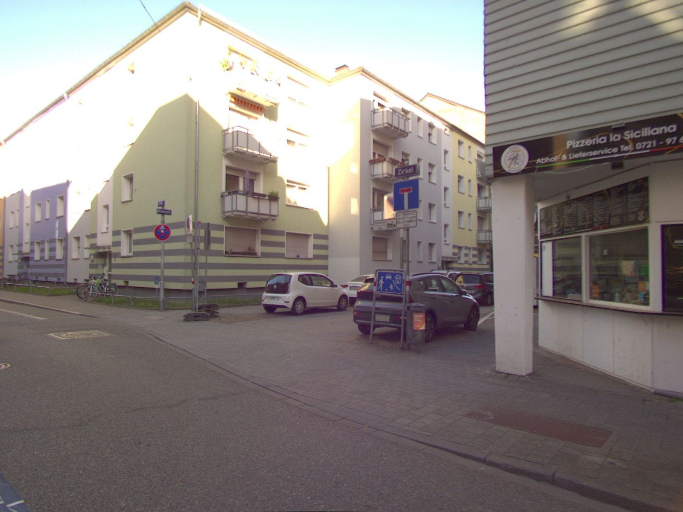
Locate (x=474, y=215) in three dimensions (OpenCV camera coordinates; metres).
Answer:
(11.23, -3.37, 36.73)

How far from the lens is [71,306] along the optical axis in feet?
56.8

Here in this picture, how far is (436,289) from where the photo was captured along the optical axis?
9.87 m

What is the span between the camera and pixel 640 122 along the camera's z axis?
5.33m

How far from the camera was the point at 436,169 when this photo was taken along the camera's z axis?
3122 centimetres

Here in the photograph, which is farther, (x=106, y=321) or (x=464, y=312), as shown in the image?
(x=106, y=321)

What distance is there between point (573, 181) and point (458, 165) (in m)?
28.0

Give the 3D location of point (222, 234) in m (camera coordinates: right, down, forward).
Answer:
(-5.40, -0.95, 18.93)

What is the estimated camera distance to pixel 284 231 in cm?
2199

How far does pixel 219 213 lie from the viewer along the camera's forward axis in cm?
1883

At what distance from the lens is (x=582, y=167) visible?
245 inches

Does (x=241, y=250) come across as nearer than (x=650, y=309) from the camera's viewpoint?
No

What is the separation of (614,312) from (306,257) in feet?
59.5

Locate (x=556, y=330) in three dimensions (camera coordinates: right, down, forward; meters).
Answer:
(4.02, 1.36, 8.22)

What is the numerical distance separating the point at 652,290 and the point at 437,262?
24959mm

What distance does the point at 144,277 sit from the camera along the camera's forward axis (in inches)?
768

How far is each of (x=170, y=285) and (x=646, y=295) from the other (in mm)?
16484

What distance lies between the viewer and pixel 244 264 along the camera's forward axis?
19880 millimetres

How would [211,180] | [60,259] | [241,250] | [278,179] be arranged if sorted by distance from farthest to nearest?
[60,259], [278,179], [241,250], [211,180]

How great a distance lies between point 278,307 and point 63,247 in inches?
768

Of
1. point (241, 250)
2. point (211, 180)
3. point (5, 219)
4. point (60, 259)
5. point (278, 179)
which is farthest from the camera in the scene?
point (5, 219)

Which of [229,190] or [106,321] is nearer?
[106,321]

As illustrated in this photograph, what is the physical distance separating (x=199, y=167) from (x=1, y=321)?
358 inches
